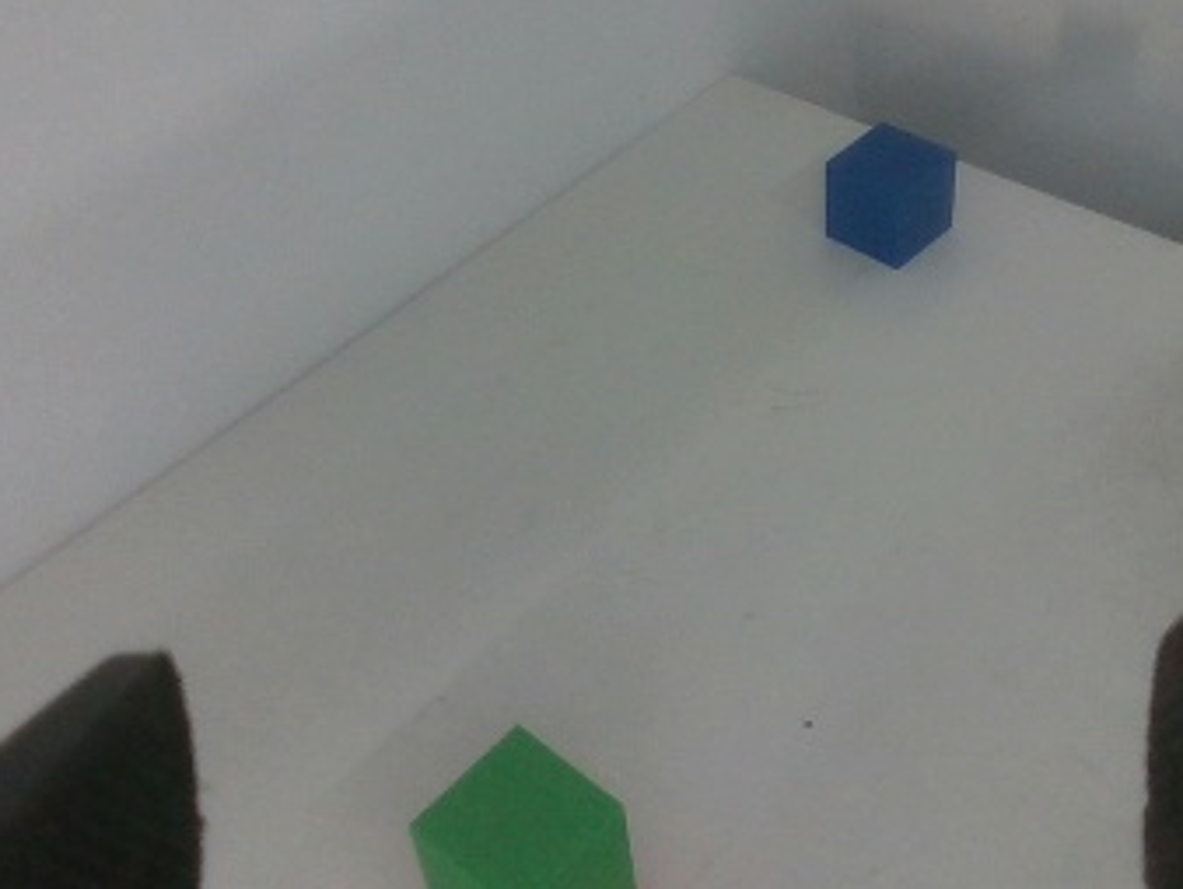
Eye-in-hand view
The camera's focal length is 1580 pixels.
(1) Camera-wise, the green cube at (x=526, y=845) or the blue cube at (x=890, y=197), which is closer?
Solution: The green cube, I think.
